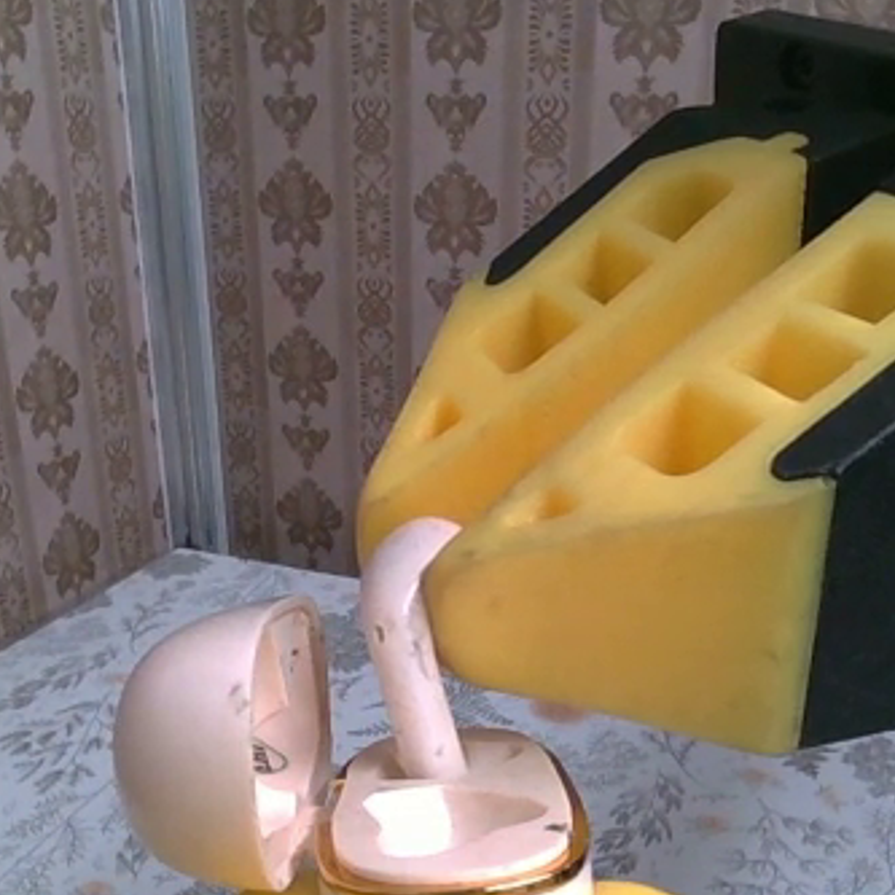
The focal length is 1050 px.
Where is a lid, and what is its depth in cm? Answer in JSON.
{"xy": [227, 705], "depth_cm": 7.5}
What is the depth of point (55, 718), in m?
0.674
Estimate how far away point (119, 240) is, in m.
0.865
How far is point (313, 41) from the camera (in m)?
0.802
